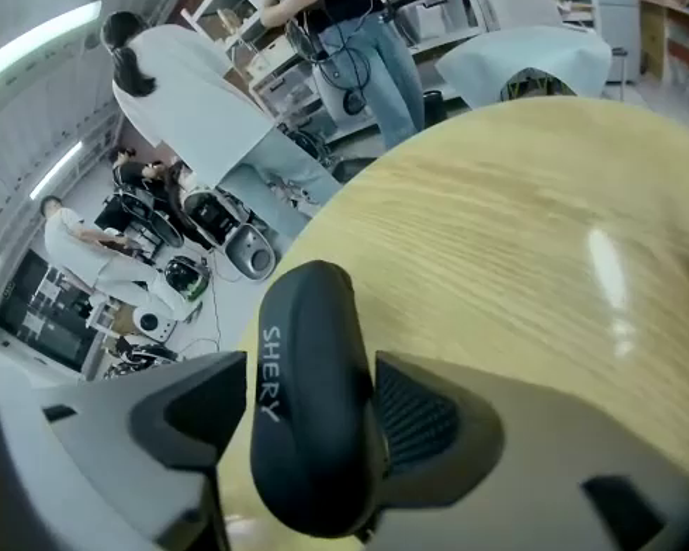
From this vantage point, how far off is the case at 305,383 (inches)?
3.5 in

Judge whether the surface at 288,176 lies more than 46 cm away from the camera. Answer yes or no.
yes

